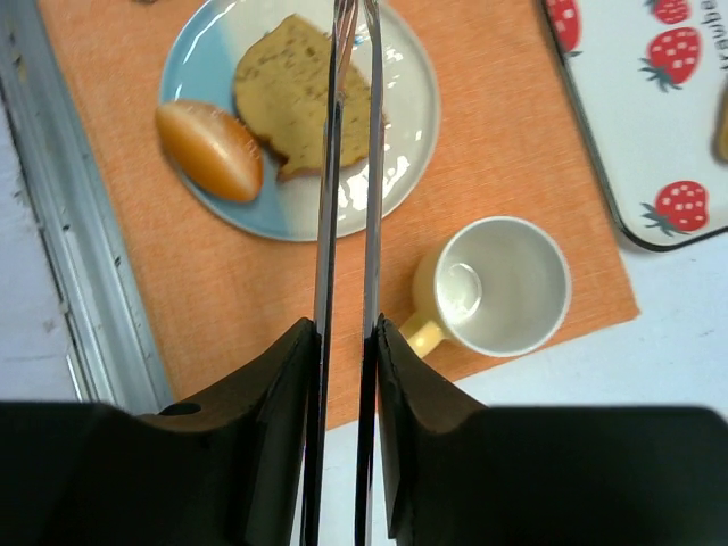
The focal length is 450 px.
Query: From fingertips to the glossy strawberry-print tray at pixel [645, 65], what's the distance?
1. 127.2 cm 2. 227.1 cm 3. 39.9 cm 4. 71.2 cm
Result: 3.
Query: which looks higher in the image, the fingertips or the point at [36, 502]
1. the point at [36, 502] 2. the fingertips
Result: 2.
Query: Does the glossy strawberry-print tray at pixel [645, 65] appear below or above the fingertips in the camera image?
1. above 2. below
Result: 1.
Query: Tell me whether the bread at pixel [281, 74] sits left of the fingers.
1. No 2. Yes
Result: 2.
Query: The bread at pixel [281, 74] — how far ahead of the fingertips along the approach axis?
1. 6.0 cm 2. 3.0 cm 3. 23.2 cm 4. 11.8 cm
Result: 3.
